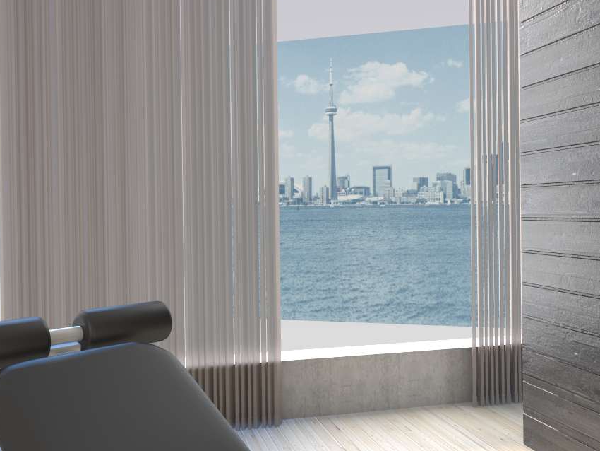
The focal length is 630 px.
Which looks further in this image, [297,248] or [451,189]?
[297,248]

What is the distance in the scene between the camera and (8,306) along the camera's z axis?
2.42 metres

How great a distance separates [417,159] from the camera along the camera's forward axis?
3127cm

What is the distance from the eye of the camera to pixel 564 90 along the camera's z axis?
2.21 meters

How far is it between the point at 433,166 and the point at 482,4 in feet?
94.5

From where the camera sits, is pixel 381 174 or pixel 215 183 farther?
pixel 381 174

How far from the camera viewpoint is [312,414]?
283 cm

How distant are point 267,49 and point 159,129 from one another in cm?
58

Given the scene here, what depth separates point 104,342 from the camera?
1.15 meters

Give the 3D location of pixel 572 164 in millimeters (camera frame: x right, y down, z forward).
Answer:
(940, -211, 2182)

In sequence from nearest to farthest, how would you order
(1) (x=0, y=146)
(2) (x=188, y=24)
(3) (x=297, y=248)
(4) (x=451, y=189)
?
(1) (x=0, y=146) < (2) (x=188, y=24) < (4) (x=451, y=189) < (3) (x=297, y=248)

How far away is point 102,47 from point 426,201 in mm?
29590

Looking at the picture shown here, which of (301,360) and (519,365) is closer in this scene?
(301,360)

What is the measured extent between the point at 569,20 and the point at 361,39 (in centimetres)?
3099

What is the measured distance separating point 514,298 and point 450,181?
94.3 ft

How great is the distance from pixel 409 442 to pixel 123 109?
176cm

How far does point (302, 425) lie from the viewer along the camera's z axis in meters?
2.72

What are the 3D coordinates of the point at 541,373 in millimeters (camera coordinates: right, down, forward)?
(903, 552, 2375)

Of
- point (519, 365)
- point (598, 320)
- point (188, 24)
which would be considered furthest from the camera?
point (519, 365)

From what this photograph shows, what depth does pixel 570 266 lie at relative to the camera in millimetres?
2208

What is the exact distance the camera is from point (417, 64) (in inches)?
1227

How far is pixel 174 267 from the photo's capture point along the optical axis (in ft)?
8.46

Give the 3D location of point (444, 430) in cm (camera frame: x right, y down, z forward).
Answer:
(60, 86, 265)
